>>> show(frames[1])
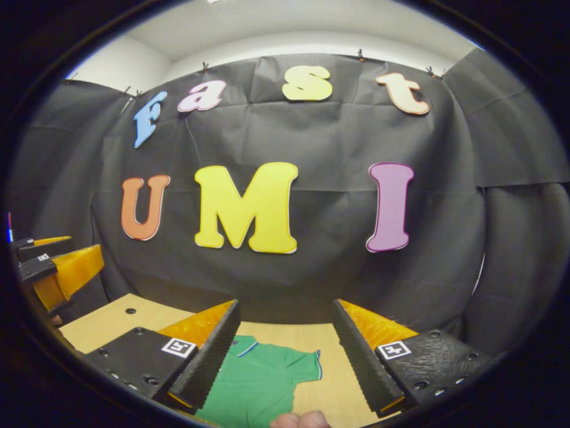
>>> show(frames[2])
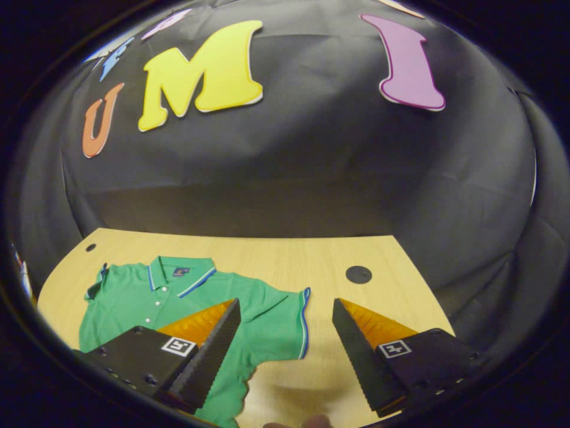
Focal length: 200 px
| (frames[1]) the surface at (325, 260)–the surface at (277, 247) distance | 152 millimetres |
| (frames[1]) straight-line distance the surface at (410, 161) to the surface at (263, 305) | 752 millimetres |
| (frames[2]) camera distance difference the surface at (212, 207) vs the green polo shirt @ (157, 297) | 156 millimetres |
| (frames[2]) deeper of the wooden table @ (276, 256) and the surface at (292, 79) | the wooden table @ (276, 256) |
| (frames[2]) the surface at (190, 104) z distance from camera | 302 millimetres |
